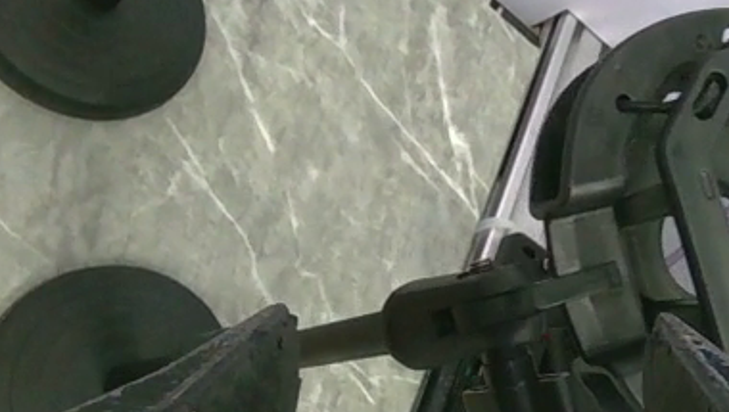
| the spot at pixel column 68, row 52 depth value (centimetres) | 40.6 |
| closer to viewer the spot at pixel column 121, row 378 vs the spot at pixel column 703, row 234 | spot at pixel column 703, row 234 |
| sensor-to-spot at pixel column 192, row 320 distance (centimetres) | 41.1 |
